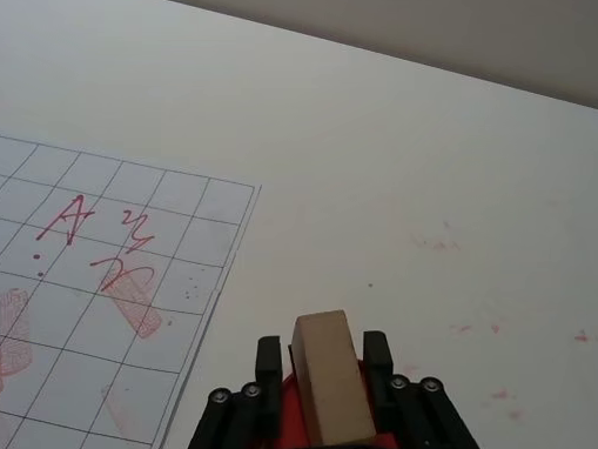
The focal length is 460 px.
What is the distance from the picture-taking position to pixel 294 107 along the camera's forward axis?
30.6cm

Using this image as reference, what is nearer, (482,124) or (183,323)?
(183,323)

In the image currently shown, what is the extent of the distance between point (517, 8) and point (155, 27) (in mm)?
271

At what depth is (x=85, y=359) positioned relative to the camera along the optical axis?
0.192m

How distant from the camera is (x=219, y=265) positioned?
0.747ft

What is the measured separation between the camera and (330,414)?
0.137 m

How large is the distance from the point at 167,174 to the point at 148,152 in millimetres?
22

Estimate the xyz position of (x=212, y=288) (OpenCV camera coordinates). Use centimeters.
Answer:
(-4.1, 3.0, 21.9)

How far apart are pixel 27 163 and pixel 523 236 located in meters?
0.280

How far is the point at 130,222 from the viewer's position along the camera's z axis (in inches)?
9.34

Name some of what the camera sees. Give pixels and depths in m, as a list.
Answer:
- tan stamp [331, 388]: 0.142 m

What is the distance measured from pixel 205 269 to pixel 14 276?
0.279 ft

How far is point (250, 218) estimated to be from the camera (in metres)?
0.247

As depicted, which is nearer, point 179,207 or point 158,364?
point 158,364

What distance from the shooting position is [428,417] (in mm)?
132

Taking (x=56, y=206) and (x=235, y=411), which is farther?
(x=56, y=206)

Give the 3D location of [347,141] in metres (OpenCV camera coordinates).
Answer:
(0.030, -0.052, 0.292)

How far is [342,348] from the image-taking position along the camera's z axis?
15.1 cm
